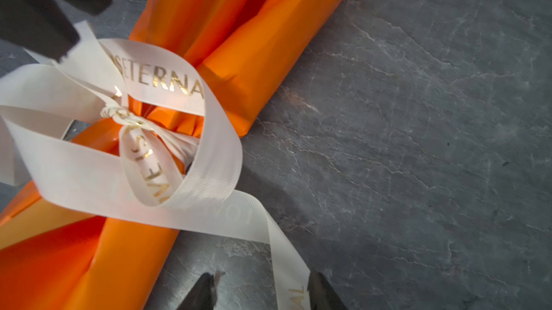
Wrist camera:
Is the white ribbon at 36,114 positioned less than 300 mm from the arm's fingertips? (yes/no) yes
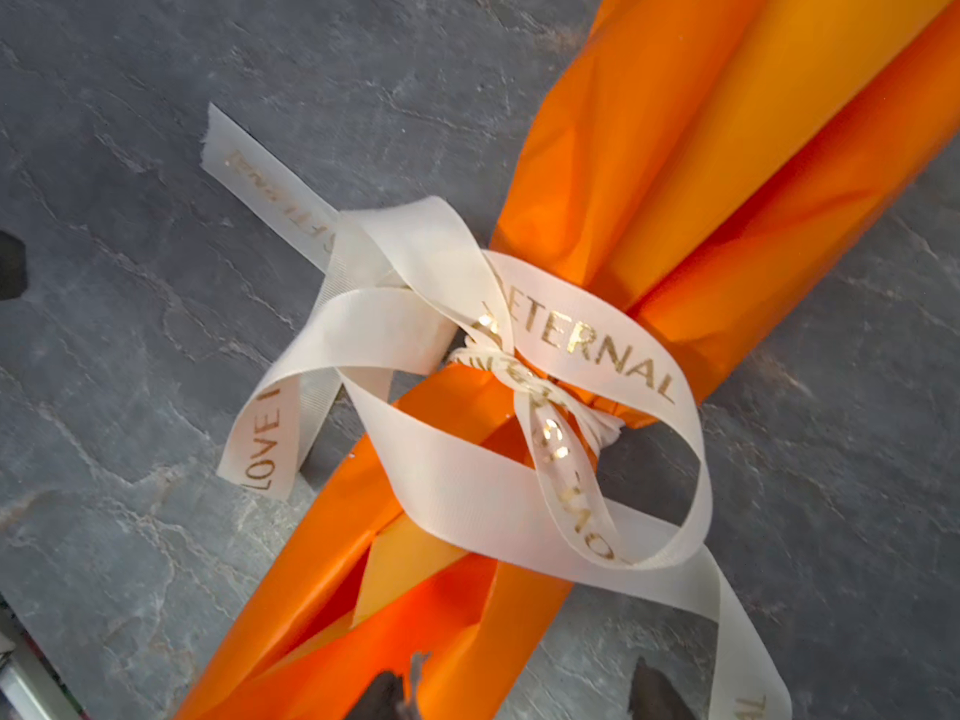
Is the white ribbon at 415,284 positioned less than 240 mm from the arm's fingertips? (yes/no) yes
